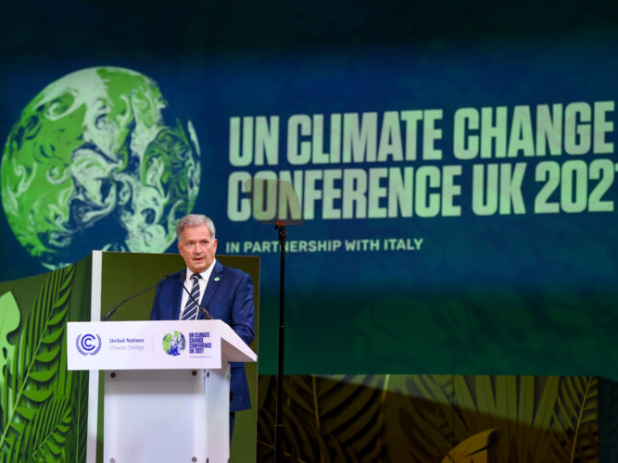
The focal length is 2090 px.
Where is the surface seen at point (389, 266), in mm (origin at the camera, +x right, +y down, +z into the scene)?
(560, 242, 14529)

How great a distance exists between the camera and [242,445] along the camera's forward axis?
8970mm

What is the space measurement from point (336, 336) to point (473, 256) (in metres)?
1.20

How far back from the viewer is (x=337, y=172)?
1489 centimetres

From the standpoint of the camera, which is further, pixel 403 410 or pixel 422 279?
pixel 422 279

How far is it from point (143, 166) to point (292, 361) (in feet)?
6.85

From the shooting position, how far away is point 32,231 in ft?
52.6

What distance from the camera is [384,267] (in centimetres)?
1455

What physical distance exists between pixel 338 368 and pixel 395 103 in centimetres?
192

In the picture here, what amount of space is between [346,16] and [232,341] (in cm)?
872

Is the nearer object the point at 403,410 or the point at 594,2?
the point at 403,410

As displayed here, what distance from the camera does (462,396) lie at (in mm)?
10091

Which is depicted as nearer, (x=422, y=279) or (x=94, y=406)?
(x=94, y=406)

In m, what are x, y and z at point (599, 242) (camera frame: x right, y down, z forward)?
(1.90, 0.07, 13.70)

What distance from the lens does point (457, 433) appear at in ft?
33.0

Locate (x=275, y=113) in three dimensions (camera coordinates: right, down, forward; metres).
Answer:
(-0.24, -0.86, 15.25)

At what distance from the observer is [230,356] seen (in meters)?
7.06

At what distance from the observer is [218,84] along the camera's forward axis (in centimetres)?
1556

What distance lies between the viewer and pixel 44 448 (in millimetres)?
8582

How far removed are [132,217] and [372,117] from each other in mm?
2065

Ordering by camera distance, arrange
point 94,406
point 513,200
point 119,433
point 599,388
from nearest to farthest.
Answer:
point 119,433 → point 94,406 → point 599,388 → point 513,200

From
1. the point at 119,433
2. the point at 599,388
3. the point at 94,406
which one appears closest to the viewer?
the point at 119,433

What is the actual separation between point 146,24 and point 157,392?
967 centimetres
